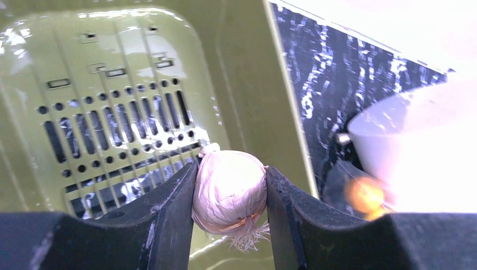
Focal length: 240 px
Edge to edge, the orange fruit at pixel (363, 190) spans 6 centimeters.
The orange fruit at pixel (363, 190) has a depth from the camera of 41 centimeters.
